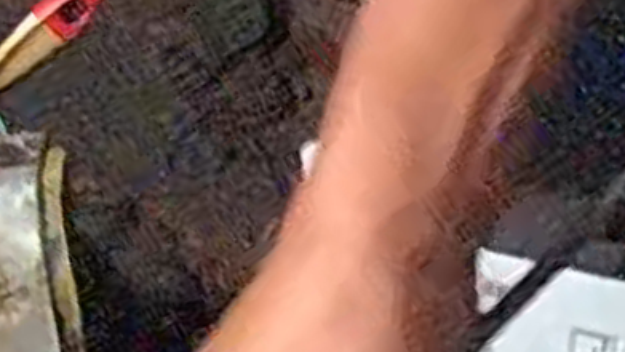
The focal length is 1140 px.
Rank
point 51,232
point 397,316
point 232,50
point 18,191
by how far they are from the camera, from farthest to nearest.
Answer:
point 232,50 > point 18,191 > point 51,232 > point 397,316

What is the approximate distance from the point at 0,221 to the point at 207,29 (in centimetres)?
94.4

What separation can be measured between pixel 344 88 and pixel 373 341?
0.222 ft

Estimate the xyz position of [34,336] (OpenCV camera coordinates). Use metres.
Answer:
(-0.112, 0.065, 0.454)

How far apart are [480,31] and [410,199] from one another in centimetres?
4.8

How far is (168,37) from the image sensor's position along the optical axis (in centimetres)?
139.3

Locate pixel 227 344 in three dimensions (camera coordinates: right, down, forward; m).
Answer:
(-0.023, 0.045, 0.302)

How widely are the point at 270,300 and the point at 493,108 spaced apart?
0.079m

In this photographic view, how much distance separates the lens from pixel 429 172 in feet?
0.979

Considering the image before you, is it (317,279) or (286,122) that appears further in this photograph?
(286,122)

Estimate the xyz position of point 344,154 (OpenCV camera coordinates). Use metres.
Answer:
(0.008, -0.006, 0.297)

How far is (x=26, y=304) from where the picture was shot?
45.9 cm

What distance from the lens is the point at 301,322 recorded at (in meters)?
0.287

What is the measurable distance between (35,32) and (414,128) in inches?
10.19

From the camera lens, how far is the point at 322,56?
1401mm

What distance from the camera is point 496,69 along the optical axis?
1.011 ft

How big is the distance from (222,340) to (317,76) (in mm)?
1119

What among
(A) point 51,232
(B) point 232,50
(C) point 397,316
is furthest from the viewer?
(B) point 232,50

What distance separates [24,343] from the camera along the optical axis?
0.452 meters

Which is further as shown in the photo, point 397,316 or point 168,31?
point 168,31

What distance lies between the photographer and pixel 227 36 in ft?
4.579

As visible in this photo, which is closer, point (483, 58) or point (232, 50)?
point (483, 58)

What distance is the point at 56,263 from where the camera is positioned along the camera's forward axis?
417mm
